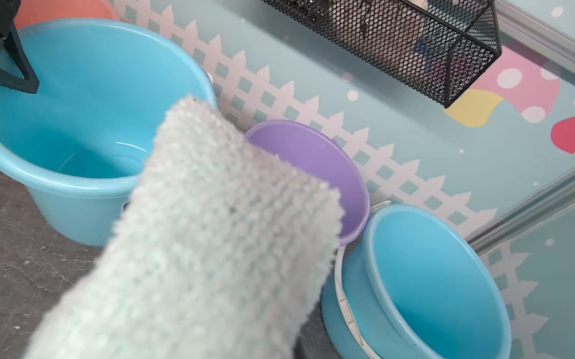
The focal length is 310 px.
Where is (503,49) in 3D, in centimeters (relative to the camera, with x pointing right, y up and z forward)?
(34.6, 19.7, 52.5)

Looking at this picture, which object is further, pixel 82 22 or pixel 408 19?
pixel 408 19

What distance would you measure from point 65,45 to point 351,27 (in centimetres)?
33.9

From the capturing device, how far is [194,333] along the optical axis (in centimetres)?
5.1

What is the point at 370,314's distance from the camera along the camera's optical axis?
422 millimetres

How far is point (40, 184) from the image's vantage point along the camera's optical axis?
22.3 cm

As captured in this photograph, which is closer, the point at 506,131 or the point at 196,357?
the point at 196,357

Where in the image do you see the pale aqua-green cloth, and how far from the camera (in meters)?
[188, 276], 0.053 meters

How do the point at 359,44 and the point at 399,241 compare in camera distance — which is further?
the point at 399,241

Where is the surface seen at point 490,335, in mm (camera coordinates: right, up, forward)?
(269, -194, 455)

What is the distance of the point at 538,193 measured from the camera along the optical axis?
641 millimetres

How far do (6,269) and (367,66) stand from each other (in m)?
0.648

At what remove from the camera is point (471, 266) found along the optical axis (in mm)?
514

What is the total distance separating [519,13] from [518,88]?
128 millimetres

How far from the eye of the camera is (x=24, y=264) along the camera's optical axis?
0.394 m

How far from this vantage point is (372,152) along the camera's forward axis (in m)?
0.705

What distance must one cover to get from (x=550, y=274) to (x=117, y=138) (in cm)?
73.1

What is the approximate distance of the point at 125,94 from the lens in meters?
0.378
